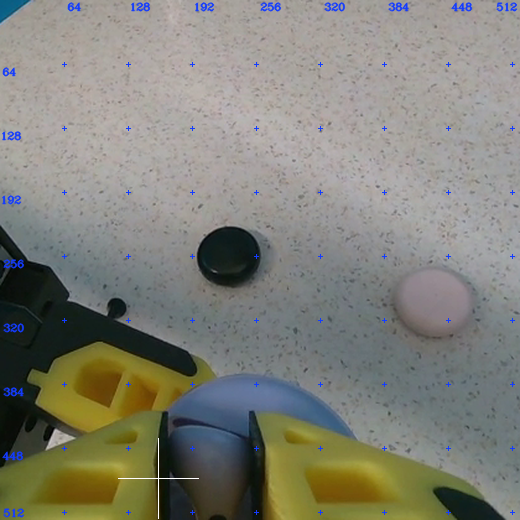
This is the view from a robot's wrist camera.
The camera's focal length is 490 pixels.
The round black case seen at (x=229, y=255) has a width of 4.8 cm.
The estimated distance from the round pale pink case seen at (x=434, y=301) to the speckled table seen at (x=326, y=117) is 20.2 cm.
